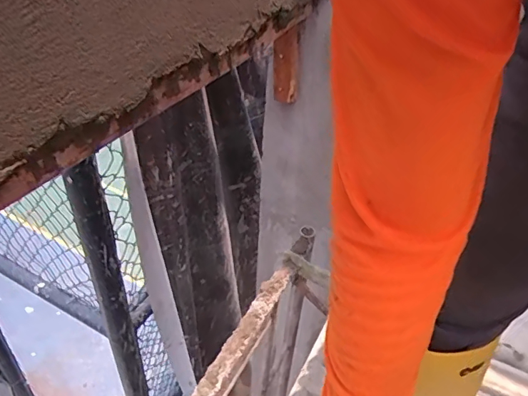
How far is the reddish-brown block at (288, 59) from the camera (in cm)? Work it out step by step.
Edges: (292, 26), (290, 103)
Real span ≈ 18.6 cm
Span in the image = √((292 - 290)² + (103 - 26)²) = 77 px
Focal length ≈ 460 px
Depth = focal length · real span / span in the image = 460 · 18.6 / 77 = 111.1 cm
